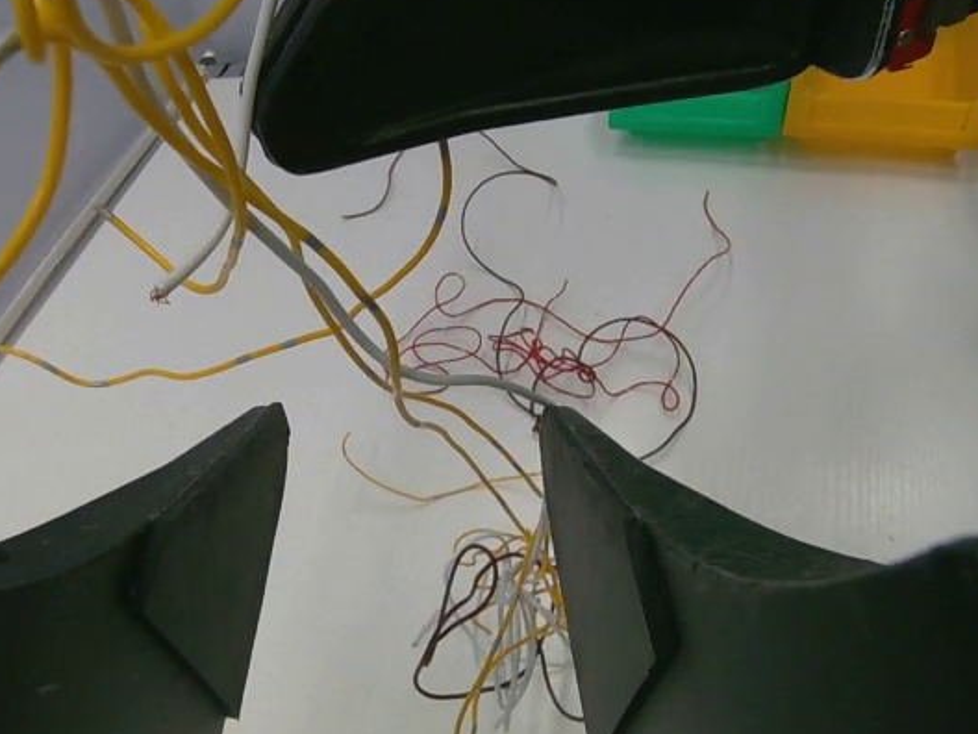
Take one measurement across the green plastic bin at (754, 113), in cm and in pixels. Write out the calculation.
Real size ~ 10.2 cm
Opposite edges: (639, 133), (785, 108)
Size in the image = sqrt((785 - 639)**2 + (133 - 108)**2) = 148 px
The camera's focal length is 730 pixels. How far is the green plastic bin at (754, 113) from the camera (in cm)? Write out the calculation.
Depth = focal length * real size / size in the image = 730 * 10.2 / 148 = 50.3 cm
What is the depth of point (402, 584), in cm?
39.1
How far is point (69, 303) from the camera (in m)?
0.605
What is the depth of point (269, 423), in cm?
13.4
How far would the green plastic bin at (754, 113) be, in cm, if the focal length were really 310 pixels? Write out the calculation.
Depth = focal length * real size / size in the image = 310 * 10.2 / 148 = 21.4 cm
